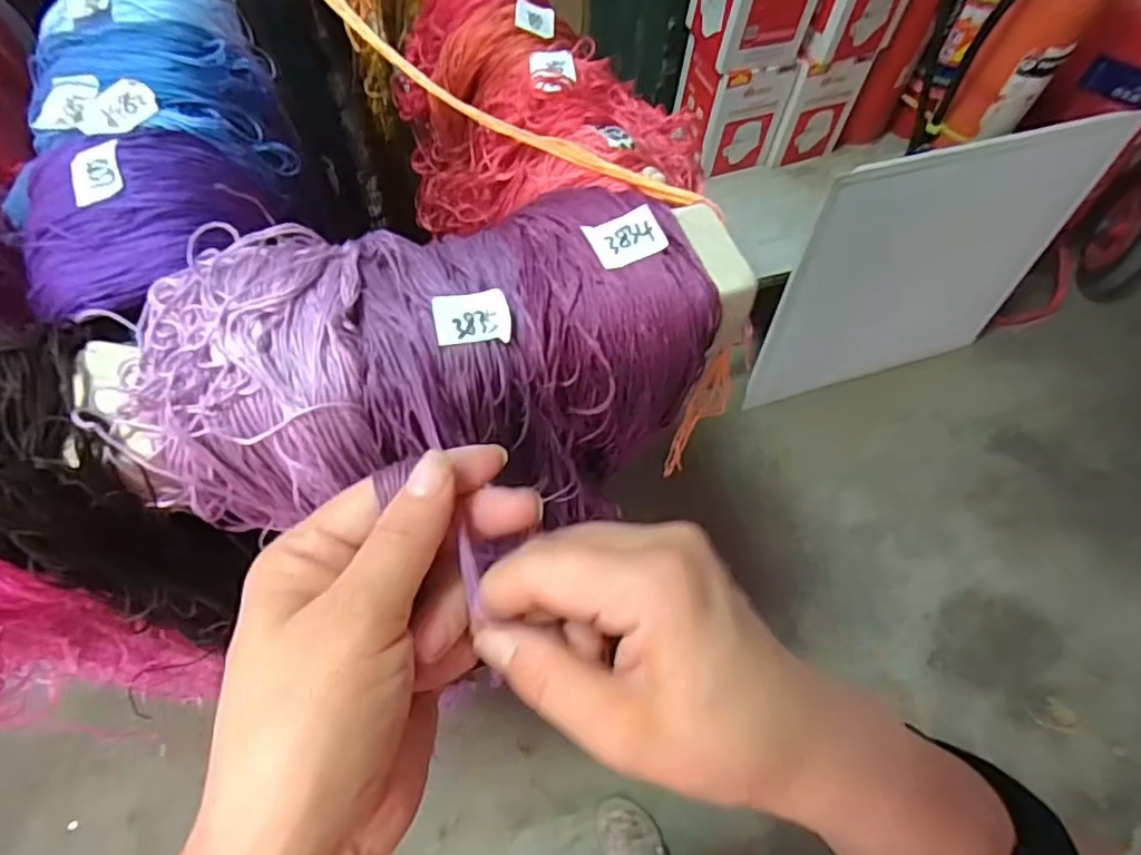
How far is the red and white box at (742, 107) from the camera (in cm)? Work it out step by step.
Edges: (690, 39), (763, 165)
Actual span ≈ 24.5 cm
Span in the image = √((763 - 690)² + (165 - 39)²) = 146 px
Focal length ≈ 670 px
Distance from the camera = focal length · actual span / span in the image = 670 · 24.5 / 146 = 112.4 cm
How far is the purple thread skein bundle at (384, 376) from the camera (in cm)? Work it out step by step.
Edges: (127, 405), (716, 333)
Actual span ≈ 24.6 cm
Span in the image = √((716 - 127)² + (405 - 333)²) = 593 px
Distance from the camera = focal length · actual span / span in the image = 670 · 24.6 / 593 = 27.8 cm
